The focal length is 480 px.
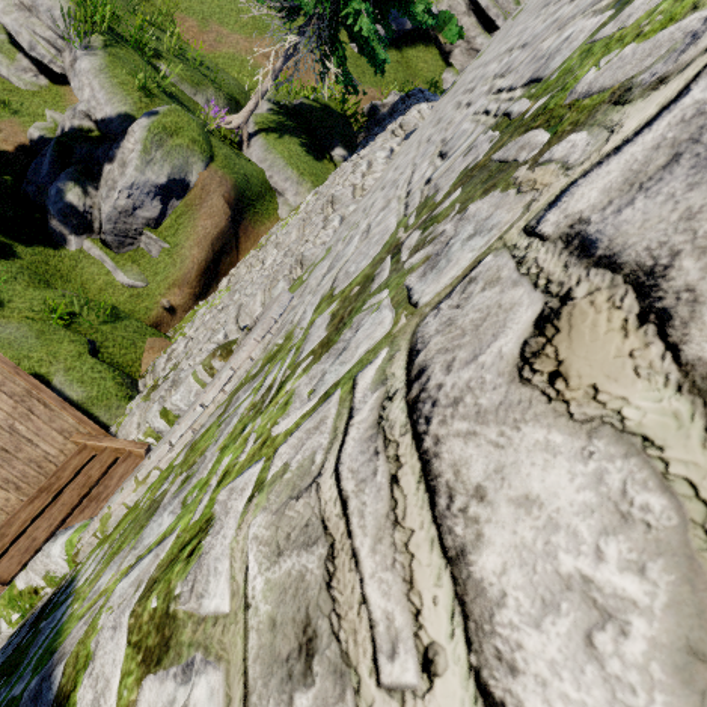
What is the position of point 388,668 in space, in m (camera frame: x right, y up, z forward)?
(0.04, -0.40, 0.58)

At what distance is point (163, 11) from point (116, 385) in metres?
13.1

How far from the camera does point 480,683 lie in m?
0.50

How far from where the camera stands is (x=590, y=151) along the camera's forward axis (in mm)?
1026

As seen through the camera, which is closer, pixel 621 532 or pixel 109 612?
pixel 621 532

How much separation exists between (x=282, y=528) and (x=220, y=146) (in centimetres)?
1218

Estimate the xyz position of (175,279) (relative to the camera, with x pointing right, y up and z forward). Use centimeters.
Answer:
(-401, 160, 1072)

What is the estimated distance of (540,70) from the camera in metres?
2.44

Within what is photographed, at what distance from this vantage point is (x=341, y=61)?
1330 centimetres

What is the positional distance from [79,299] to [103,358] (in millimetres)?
1461

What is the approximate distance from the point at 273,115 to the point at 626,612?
54.7 feet

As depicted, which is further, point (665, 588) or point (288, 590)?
point (288, 590)

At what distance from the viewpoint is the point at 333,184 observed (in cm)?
1056

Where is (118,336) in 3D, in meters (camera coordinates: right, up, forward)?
(-4.70, 0.30, 9.33)

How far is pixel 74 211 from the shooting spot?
9992 mm

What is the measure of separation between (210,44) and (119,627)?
67.8 feet

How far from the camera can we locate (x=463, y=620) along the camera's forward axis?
54 cm

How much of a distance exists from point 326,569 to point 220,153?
1218cm

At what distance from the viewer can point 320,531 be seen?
2.59 feet

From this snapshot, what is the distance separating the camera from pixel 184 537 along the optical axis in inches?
51.7

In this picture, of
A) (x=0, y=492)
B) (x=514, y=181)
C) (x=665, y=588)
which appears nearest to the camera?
(x=665, y=588)

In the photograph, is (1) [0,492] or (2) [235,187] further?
(2) [235,187]

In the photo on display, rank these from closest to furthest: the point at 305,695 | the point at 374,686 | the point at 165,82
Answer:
the point at 374,686 → the point at 305,695 → the point at 165,82
